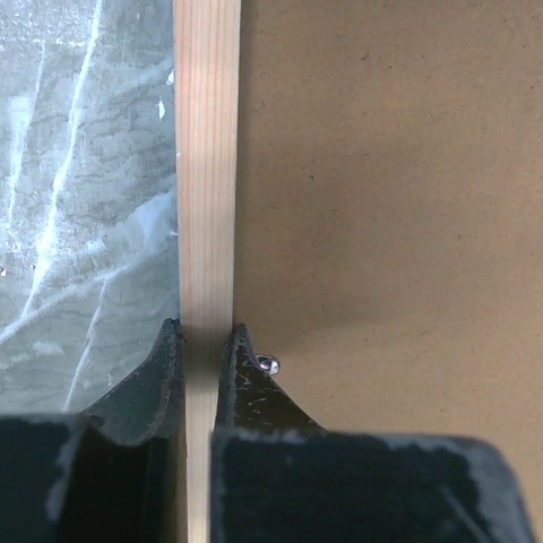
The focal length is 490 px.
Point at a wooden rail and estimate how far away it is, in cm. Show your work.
Pixel: (207, 170)
Edge pixels: (180, 271), (233, 271)
Size in the image = 233 - 180 = 53 px
Real size ≈ 1.5 cm
Depth = focal length × real size / size in the image = 490 × 1.5 / 53 = 13.9 cm
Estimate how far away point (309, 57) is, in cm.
12.5
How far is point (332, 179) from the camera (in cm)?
14.0
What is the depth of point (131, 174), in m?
0.137
